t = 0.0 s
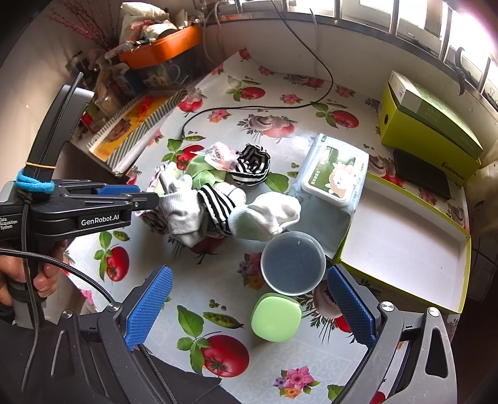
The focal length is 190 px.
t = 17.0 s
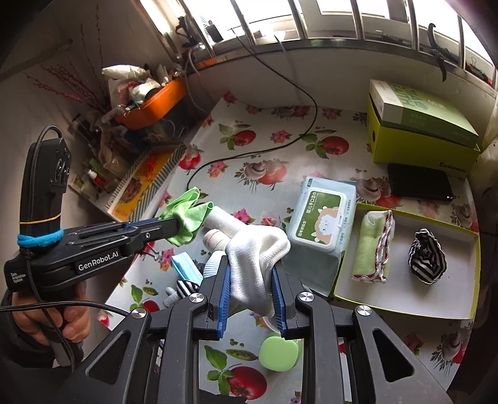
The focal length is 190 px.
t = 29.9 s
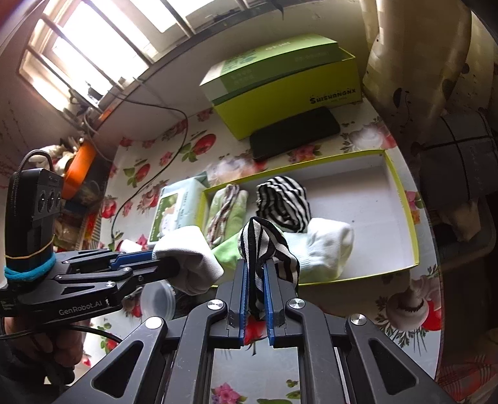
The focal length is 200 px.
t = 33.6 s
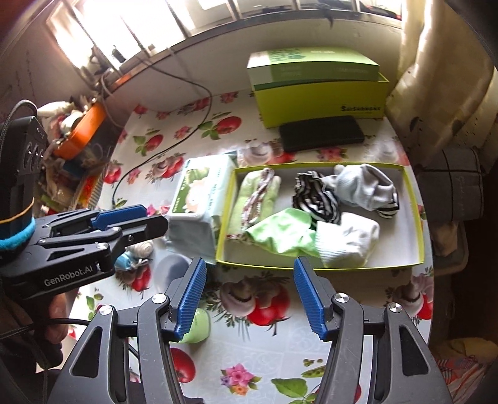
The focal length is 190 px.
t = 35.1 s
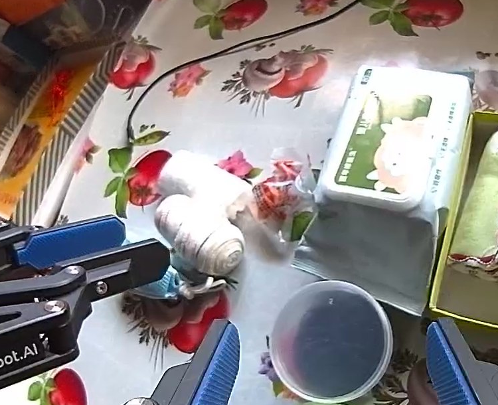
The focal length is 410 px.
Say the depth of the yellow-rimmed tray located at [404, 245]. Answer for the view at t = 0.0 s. Around 8.9 in
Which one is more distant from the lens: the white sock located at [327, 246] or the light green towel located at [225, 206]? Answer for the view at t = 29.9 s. The light green towel
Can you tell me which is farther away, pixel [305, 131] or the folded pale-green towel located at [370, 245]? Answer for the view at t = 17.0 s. Pixel [305, 131]
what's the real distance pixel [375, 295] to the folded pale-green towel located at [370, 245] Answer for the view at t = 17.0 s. Around 3.1 in
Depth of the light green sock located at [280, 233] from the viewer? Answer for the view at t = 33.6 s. Around 9.6 in
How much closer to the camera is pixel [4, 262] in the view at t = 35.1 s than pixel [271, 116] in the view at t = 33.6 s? 6.9 in
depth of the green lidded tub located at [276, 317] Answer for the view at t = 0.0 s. Around 6.6 in
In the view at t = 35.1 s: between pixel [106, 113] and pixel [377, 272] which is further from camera Pixel [106, 113]
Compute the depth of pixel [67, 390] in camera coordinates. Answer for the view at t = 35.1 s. Around 14.3 in
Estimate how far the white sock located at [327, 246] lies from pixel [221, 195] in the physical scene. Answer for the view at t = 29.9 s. Around 6.7 in
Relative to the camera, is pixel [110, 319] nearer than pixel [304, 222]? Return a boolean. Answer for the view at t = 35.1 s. False
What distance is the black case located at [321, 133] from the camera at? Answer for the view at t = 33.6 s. Around 12.7 in
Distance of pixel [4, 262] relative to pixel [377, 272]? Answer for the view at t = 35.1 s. Around 8.5 in
